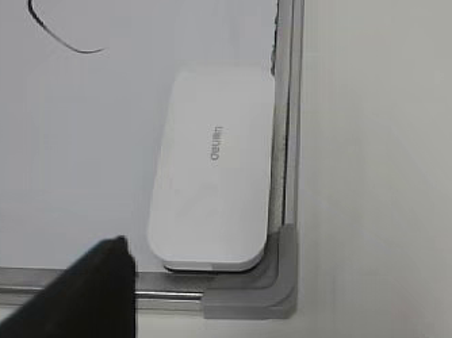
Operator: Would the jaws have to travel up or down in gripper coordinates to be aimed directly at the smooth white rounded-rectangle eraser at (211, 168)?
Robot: You'd move down.
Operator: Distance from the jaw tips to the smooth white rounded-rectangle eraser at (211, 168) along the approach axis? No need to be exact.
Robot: The smooth white rounded-rectangle eraser at (211, 168): 0.22 m.
